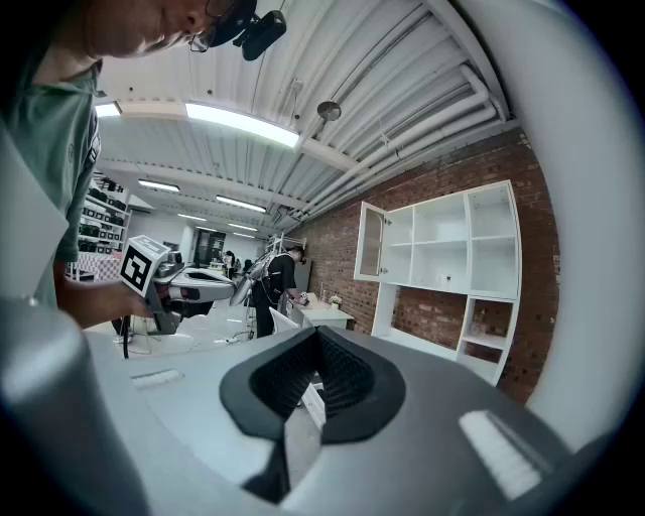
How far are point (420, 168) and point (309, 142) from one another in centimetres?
135.2

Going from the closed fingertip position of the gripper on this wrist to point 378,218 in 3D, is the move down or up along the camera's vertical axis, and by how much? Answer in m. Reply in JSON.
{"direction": "up", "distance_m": 0.391}

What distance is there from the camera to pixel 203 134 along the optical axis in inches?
64.76

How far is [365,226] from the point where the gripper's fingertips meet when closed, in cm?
124.8

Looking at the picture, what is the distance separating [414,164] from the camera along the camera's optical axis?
1397mm

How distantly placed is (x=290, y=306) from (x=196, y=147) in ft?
10.913

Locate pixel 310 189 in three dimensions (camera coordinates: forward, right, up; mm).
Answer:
(3211, -153, 1444)

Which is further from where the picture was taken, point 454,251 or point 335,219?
point 335,219

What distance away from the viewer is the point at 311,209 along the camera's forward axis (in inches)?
129.26

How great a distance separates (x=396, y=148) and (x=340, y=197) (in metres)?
1.276

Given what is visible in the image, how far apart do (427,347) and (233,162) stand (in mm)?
3796

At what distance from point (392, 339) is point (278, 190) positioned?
353.0cm

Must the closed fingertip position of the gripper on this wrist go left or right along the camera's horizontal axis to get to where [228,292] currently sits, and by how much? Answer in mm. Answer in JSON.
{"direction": "left", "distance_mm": 148}

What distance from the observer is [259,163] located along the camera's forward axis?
2435 millimetres

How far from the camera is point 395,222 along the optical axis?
1387 millimetres

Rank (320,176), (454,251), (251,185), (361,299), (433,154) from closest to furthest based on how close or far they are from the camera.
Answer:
(454,251) → (433,154) → (361,299) → (320,176) → (251,185)

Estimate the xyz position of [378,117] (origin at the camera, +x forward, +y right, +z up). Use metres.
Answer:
(1.234, 0.643, 1.468)

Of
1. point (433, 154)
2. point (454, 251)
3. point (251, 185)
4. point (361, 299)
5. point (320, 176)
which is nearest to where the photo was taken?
point (454, 251)

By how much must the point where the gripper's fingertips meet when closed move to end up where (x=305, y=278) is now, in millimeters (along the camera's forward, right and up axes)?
(3218, -257, -455)

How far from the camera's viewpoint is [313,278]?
128.51 inches

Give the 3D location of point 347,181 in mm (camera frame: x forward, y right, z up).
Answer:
(2192, 449, 1130)

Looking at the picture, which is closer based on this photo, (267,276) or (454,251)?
(454,251)

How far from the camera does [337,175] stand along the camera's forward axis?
2.554 metres

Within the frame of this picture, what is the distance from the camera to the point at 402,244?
1161 mm

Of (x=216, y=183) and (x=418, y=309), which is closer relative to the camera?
(x=418, y=309)

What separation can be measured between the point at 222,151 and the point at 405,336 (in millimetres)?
3630

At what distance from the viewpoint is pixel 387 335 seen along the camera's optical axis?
4.329 ft
